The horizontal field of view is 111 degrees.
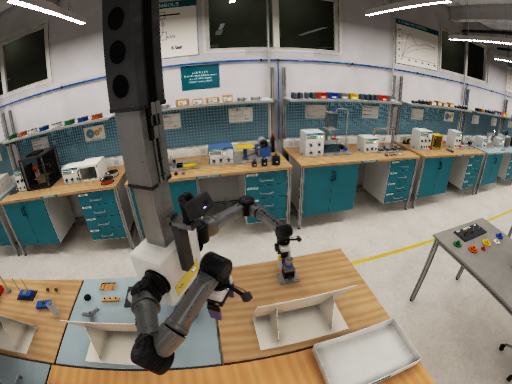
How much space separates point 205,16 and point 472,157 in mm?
4611

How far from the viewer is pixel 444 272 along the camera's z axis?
7.508 feet

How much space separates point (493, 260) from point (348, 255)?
157.1 centimetres

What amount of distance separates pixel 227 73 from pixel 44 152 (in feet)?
8.04

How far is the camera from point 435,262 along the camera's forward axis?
2.45 m

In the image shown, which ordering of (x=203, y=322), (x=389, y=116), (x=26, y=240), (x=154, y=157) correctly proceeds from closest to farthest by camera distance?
(x=154, y=157) → (x=203, y=322) → (x=26, y=240) → (x=389, y=116)

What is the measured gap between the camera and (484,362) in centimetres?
125.3

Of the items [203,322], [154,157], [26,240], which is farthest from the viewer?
[26,240]

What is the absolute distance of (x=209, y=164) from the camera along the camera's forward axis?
2.94 metres

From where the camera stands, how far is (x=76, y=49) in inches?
93.52

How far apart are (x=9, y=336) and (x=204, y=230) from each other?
1246 millimetres

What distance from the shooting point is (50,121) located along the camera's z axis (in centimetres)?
265.5

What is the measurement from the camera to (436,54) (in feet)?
10.71

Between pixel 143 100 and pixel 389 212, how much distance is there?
3.60 meters

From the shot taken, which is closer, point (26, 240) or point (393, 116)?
point (26, 240)

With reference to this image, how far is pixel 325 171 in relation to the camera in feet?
9.68

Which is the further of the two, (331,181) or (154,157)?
(331,181)

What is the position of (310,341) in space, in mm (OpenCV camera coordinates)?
(242, 663, 1029)

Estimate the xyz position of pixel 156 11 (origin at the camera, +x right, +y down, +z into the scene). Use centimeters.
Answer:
(-34.8, -63.0, 72.9)

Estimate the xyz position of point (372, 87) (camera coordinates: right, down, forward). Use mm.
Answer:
(1678, -1505, 3355)

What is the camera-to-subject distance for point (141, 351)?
1.857 feet

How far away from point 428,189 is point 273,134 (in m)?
2.53
